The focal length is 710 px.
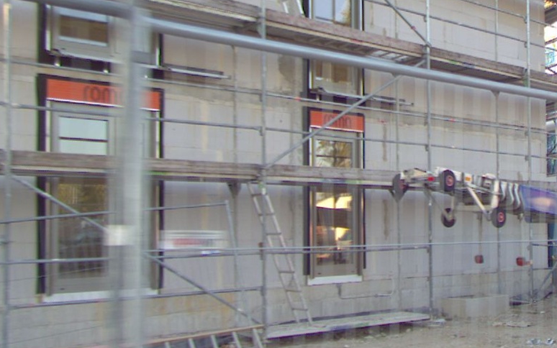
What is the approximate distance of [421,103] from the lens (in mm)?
12638

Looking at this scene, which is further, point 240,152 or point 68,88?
point 240,152

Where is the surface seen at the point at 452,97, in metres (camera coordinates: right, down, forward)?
(3.26, -1.38, 13.13)

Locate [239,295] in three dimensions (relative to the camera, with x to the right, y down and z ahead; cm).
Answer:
(-54, 170, 1042)

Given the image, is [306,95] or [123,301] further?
[306,95]

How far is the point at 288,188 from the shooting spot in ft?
36.2

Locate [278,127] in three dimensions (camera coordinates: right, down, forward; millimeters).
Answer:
(17, -668, 10918)

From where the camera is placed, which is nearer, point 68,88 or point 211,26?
point 211,26

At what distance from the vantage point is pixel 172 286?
32.4 feet

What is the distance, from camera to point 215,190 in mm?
10359

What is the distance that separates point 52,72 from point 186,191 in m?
2.24

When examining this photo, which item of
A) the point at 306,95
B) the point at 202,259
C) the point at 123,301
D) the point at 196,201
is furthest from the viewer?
the point at 306,95

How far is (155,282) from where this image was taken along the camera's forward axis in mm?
9657

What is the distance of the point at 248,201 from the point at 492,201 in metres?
3.61

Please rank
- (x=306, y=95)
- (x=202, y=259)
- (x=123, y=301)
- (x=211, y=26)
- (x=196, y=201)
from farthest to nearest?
(x=306, y=95), (x=202, y=259), (x=123, y=301), (x=196, y=201), (x=211, y=26)

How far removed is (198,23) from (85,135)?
7730mm

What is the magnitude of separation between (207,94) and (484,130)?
234 inches

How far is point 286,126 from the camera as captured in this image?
11.0 m

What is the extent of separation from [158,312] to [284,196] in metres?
2.56

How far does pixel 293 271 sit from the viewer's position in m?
11.0

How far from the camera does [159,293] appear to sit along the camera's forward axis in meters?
9.72

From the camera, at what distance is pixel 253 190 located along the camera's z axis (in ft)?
34.8

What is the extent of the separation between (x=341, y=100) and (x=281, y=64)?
4.48ft
